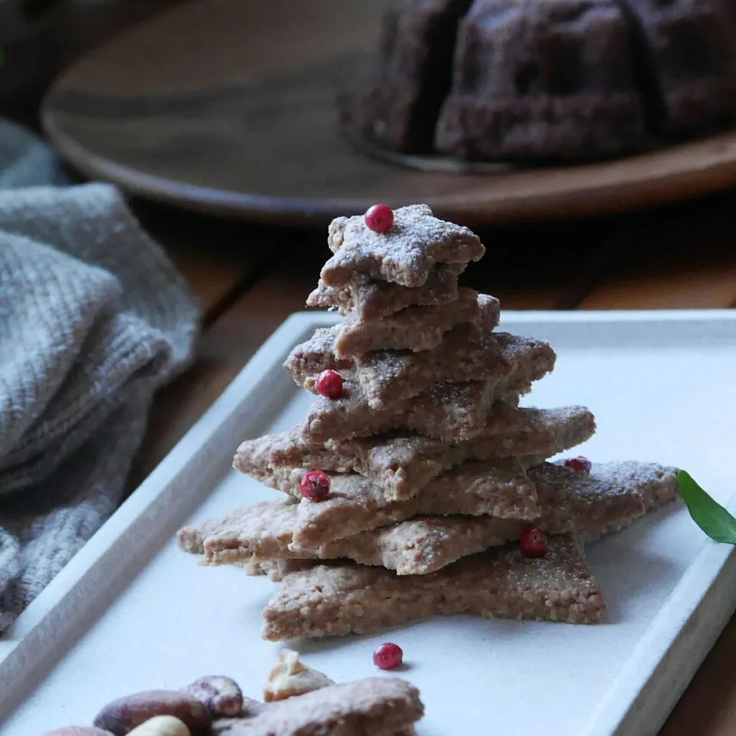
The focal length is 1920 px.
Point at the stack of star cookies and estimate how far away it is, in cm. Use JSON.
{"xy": [424, 458], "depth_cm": 36.1}
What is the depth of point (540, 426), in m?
0.367
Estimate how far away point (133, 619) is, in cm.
37.5
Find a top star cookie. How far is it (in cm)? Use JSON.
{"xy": [397, 248], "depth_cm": 35.3}
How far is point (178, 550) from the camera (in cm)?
39.6
